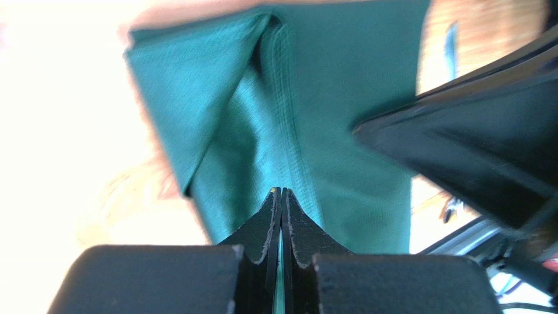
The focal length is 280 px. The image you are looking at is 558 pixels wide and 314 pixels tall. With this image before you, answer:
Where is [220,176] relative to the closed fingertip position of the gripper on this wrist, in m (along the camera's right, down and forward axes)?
(-0.038, -0.009, 0.024)

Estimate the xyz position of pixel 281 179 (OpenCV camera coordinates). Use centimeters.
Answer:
(-0.1, 1.2, 17.6)

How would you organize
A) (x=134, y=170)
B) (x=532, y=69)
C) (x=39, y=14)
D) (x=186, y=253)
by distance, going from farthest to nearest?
(x=134, y=170) → (x=39, y=14) → (x=532, y=69) → (x=186, y=253)

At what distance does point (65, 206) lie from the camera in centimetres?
15.0

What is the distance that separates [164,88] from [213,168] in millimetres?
53

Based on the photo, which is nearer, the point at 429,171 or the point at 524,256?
the point at 429,171

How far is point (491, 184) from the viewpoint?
0.117 metres

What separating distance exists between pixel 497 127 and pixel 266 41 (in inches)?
4.29

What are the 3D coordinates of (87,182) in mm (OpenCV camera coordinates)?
(-105, 12, 151)

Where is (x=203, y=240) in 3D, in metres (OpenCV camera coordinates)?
(-0.054, 0.055, 0.193)

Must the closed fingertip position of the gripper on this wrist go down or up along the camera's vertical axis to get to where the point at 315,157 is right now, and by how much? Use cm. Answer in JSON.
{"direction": "up", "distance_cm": 2.0}

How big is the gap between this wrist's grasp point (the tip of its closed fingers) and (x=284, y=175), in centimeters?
2.7

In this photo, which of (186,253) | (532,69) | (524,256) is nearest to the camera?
(186,253)

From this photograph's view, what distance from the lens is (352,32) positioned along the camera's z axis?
135mm

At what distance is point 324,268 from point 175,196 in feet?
0.527

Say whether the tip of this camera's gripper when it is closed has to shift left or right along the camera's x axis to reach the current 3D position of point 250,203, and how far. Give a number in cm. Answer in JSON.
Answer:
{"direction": "left", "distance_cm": 2.0}

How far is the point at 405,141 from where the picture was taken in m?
0.130

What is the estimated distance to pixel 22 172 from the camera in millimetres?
137

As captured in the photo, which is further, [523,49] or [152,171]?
[152,171]

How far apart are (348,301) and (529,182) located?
4.43 inches

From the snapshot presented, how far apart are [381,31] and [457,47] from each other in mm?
161

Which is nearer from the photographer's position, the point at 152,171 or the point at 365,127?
the point at 365,127

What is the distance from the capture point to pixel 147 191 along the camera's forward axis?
6.55 inches

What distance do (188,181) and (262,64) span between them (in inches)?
3.15

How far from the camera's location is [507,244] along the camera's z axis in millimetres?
389

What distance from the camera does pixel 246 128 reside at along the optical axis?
0.547 ft

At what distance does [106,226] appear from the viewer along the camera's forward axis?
162mm
